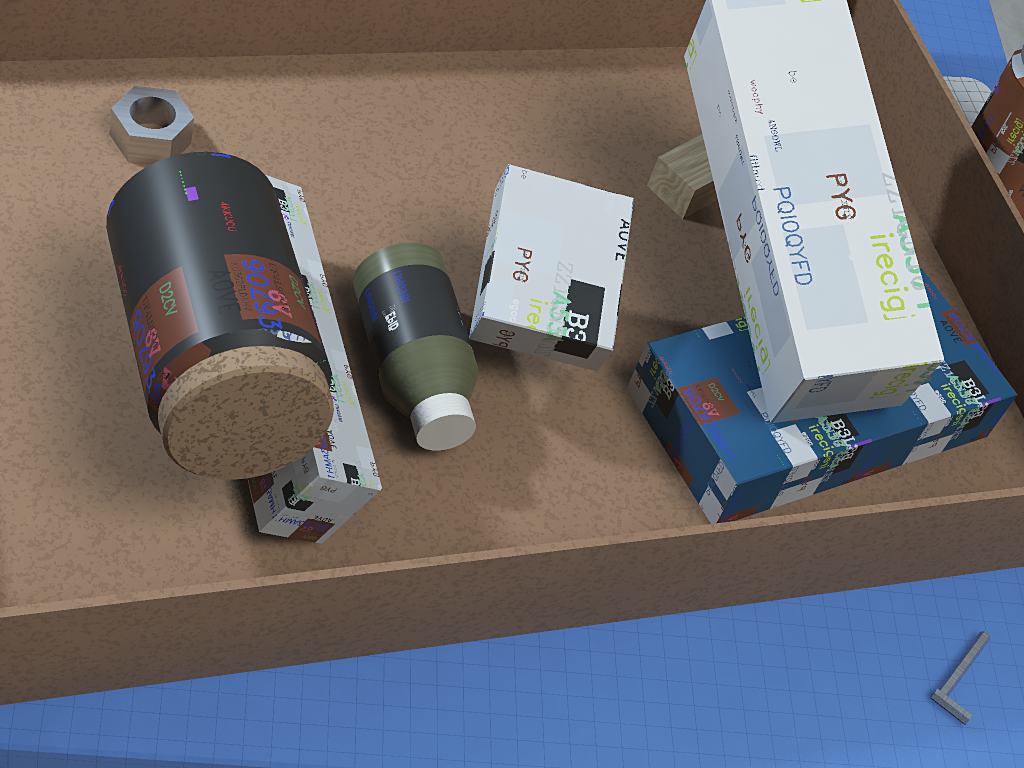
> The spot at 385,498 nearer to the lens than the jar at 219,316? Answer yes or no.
No.
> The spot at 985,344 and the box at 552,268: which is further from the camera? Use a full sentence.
Between the box at 552,268 and the spot at 985,344, the one that lies farther from the camera is the spot at 985,344.
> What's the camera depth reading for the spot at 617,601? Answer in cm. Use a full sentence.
The distance between the camera and the spot at 617,601 comes out to 85.5 centimetres.
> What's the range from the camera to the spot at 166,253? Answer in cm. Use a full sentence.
The camera sees the spot at 166,253 at a depth of 79.5 centimetres.
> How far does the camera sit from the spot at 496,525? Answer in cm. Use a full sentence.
Seen from the camera, the spot at 496,525 lies at a depth of 88.8 centimetres.
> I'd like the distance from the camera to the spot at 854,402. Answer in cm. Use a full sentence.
From the viewpoint of this photo, the spot at 854,402 is 90.4 centimetres away.
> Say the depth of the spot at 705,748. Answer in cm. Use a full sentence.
The estimated depth of the spot at 705,748 from the camera is 84.1 centimetres.
